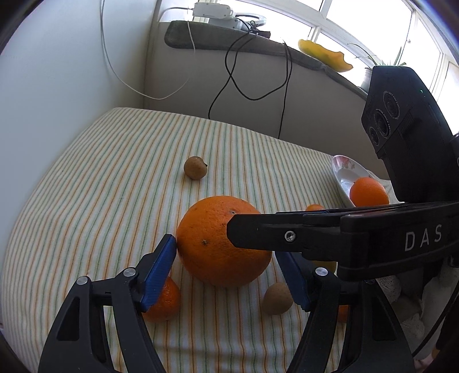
Does the brown round fruit at (195, 169) exceed the width that fits between gripper fingers opened to 4.3 cm? Write 1 for yes and 0 for no.
0
I need the plate at (346, 170) at the brown round fruit at (195, 169). Do I move it left or right in the picture?
Left.
Horizontal direction for moving the plate at (346, 170) to the big orange at (208, 254)? (left/right)
Left.
